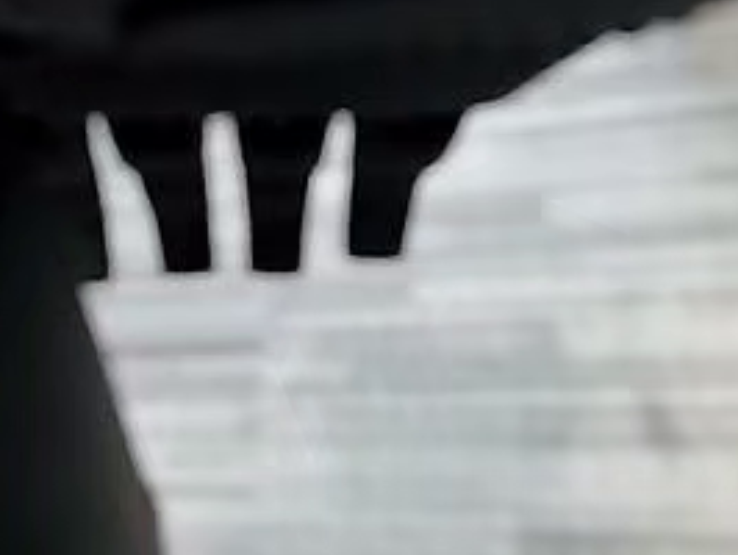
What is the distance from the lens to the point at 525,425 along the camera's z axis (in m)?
0.61

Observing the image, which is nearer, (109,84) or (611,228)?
(109,84)

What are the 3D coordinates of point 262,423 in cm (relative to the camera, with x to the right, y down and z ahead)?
(-8.6, 11.5, 65.7)

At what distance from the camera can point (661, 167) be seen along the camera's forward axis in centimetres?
66.7

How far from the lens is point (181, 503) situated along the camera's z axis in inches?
25.52

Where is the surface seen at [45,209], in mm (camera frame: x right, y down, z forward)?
(-28, -6, 71)

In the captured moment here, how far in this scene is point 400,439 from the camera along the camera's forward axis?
24.79 inches

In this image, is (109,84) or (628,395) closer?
(109,84)

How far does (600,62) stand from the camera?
710 millimetres

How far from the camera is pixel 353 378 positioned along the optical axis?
65.4 centimetres

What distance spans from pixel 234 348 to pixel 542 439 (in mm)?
252

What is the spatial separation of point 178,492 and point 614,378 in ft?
1.11

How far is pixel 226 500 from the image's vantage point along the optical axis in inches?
25.21

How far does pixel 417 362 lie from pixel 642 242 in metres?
0.19

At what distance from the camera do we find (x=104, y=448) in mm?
81

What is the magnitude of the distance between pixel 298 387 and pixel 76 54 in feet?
2.01

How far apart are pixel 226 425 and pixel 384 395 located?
0.13m

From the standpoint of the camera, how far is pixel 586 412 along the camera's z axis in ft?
2.00

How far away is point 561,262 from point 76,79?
617 millimetres

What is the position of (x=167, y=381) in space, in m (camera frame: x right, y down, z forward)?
(-0.171, 0.088, 0.688)
